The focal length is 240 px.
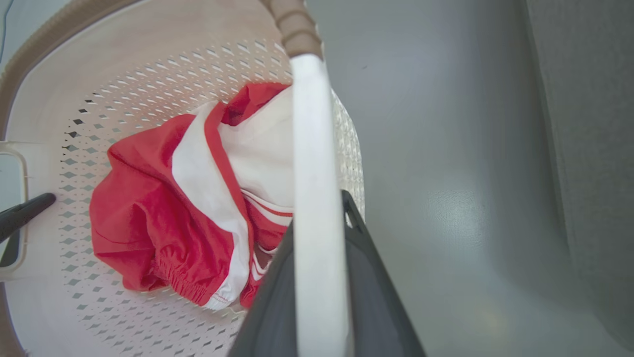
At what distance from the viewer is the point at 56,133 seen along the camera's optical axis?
15.9 centimetres

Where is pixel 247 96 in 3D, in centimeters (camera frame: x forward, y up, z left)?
(16.7, 5.6, 4.7)

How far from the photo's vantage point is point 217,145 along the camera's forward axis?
0.160 metres

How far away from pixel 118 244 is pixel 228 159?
10.1 cm

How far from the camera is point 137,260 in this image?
17.5 centimetres

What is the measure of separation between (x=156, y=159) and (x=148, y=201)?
0.030 metres

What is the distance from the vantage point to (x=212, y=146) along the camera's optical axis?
0.516 ft

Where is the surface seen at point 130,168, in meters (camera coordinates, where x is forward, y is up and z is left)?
(0.173, 0.007, 0.135)

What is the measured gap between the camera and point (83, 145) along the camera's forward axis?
175mm

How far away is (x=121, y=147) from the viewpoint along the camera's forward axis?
0.573ft

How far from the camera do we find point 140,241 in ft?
0.565

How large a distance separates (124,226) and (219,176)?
3.17 inches

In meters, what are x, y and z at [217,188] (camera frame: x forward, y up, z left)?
(0.159, -0.007, 0.065)

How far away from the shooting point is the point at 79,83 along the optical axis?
0.472ft

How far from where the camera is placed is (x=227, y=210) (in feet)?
0.533
